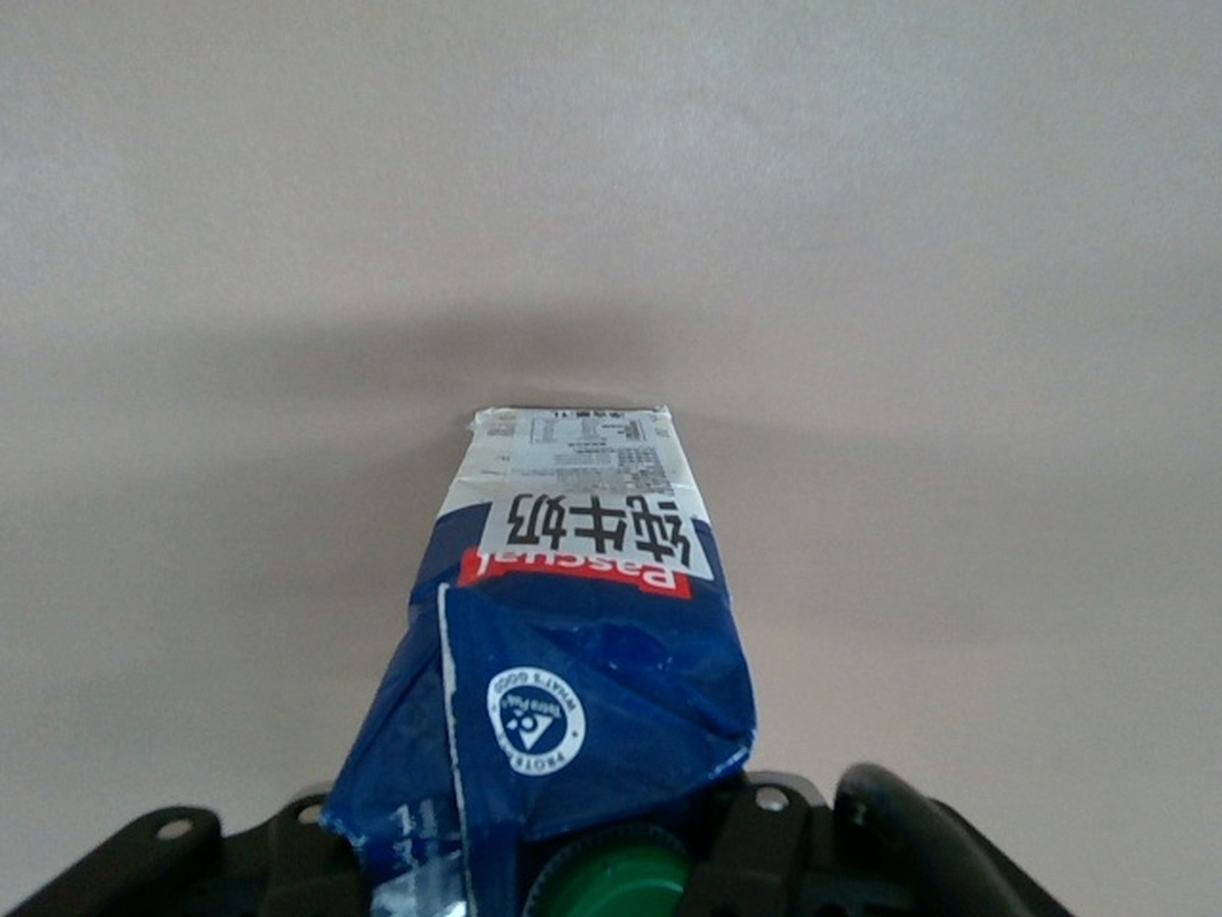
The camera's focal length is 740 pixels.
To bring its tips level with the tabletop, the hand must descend 0.144 metres.
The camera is 0.282 metres above the tabletop.
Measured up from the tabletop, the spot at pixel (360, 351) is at 0.000 metres.
